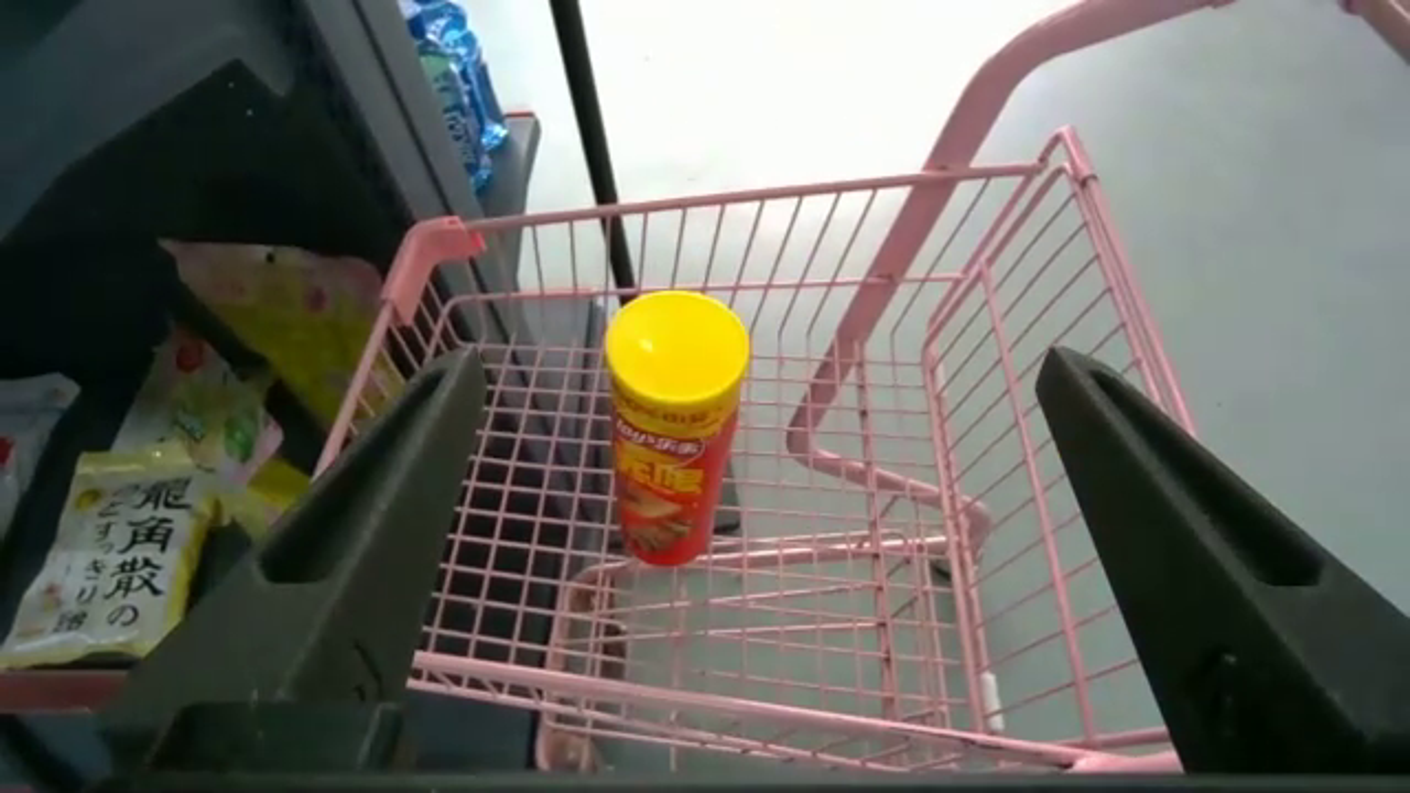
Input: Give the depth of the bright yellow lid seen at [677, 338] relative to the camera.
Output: 33.6 cm.
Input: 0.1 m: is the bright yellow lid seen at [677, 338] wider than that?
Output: No.
